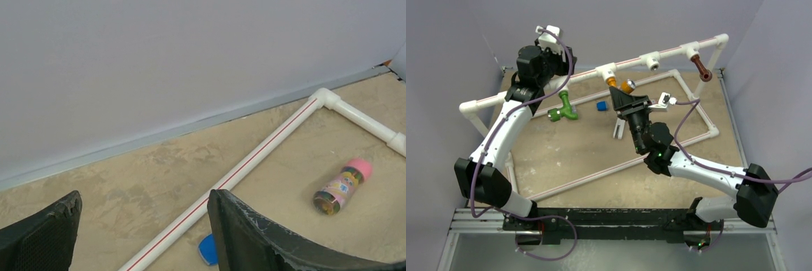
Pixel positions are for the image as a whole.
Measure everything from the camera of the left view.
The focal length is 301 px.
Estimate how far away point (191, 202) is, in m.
0.525
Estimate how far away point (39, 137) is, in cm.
51.9
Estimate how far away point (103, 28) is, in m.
0.411
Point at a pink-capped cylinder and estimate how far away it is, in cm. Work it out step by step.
Location: (342, 185)
Edges: (335, 178), (351, 194)
Size in pixels = sqrt((351 - 335)^2 + (194 - 178)^2) = 23 px
True size ≈ 3.7 cm
Distance from the camera = focal length * true size / size in pixels = 301 * 3.7 / 23 = 48.4 cm
